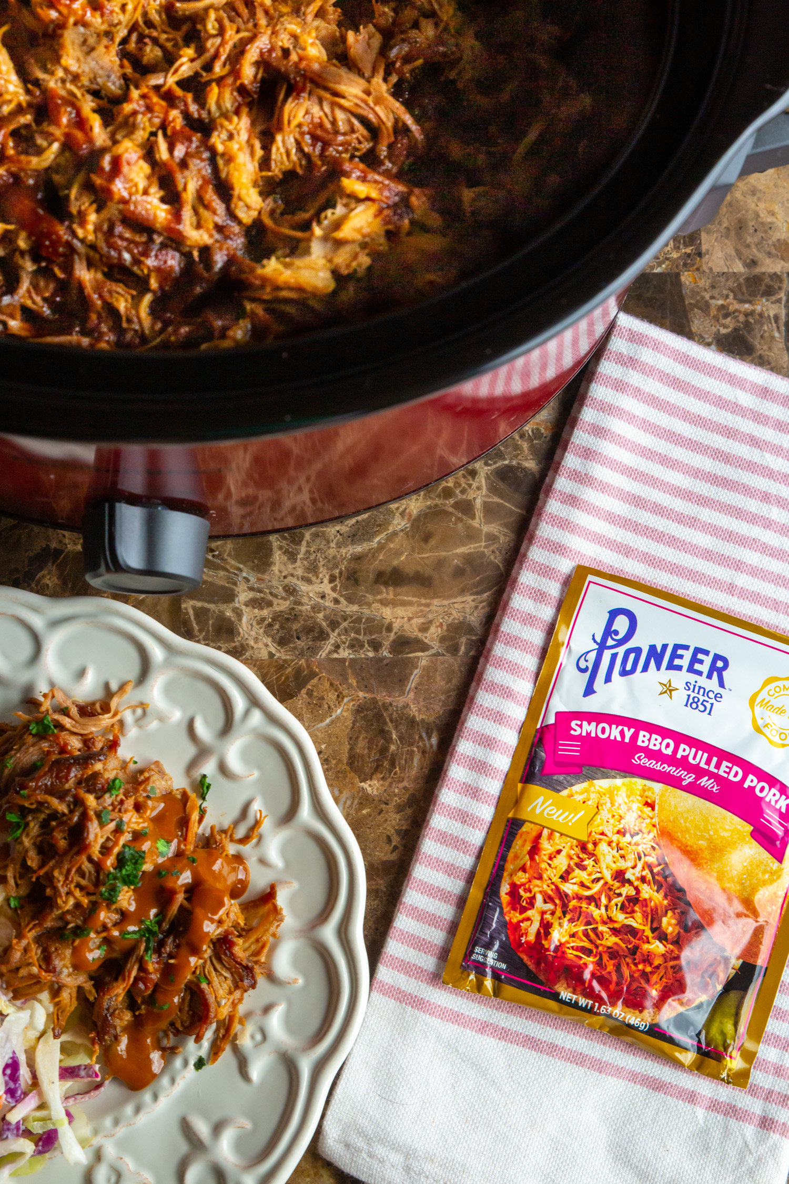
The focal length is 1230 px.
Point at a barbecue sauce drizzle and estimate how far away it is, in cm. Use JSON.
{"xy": [154, 902], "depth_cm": 42.7}
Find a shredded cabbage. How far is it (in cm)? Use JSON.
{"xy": [53, 1094], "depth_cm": 41.9}
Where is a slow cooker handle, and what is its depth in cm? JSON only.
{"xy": [145, 521], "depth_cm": 34.0}
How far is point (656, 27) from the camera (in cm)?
33.0
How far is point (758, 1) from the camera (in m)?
0.320
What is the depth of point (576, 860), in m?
0.469
